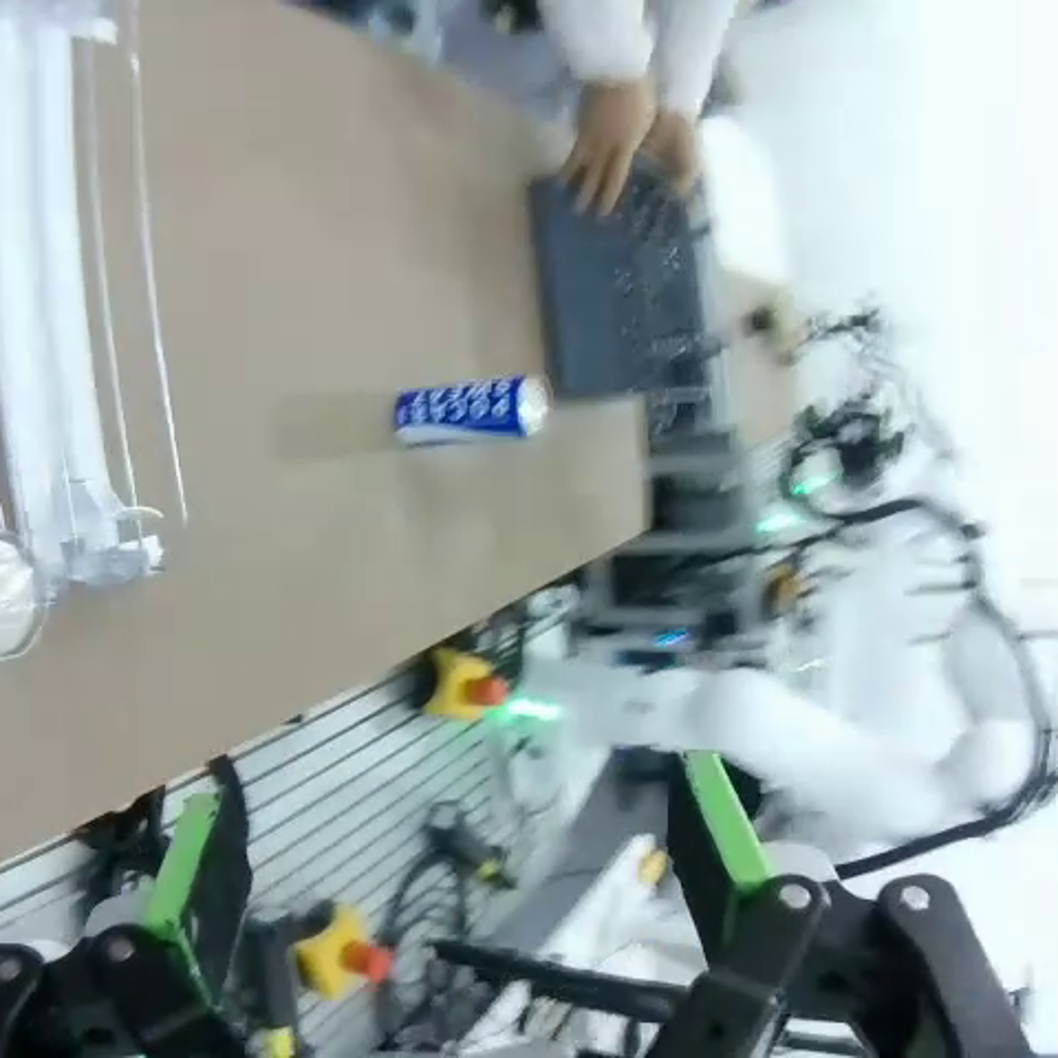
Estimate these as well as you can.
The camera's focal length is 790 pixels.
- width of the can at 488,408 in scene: 4.9 cm
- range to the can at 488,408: 65.0 cm
